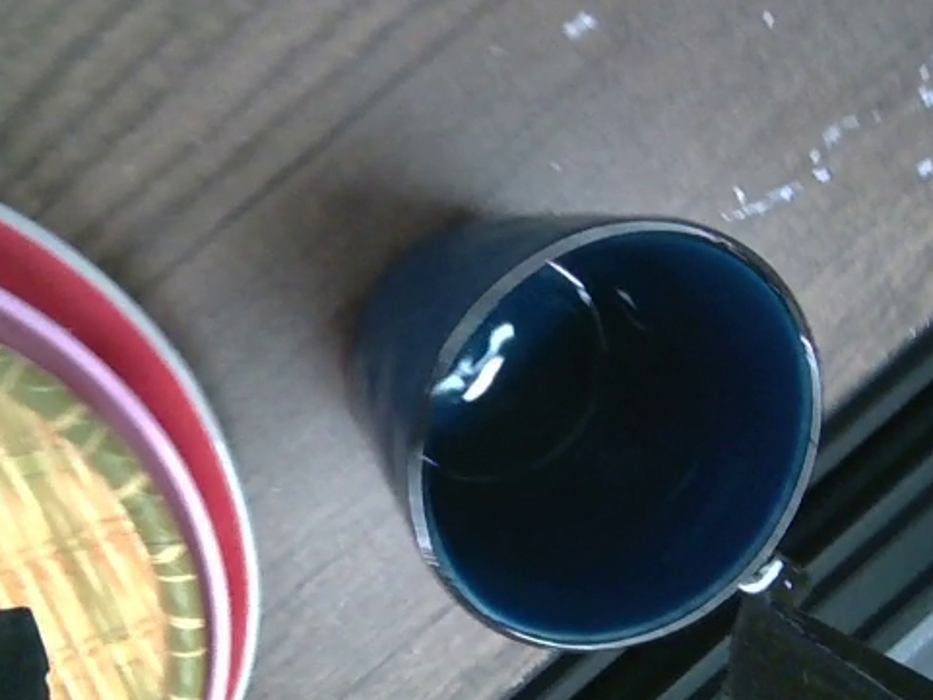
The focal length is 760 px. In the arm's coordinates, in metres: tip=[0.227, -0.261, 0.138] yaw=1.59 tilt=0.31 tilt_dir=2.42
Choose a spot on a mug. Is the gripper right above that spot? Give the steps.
Mug: pixel (588, 390)
Going straight down, the gripper lands at: (290, 405)
Offset right in the picture ≈ 0.087 m
Offset up in the picture ≈ 0.001 m
Picture right, in the arm's axes = (cos(yaw), sin(yaw)) = (cos(1.59), sin(1.59)) = (-0.019, 1.000)
Picture up, in the arm's axes = (-sin(yaw), cos(yaw)) = (-1.000, -0.019)
Move = offset right × picture right + offset up × picture up = 0.087 × (-0.019, 1.000) + 0.001 × (-1.000, -0.019) = (-0.003, 0.087) m
Goal = tip + move = (0.227, -0.261) + (-0.003, 0.087) = (0.224, -0.174) m
Length of the move = √((-0.003)² + 0.087²) = 0.087 m
Lined up (within 0.02 m)? 0.087 ≥ 0.02, so no
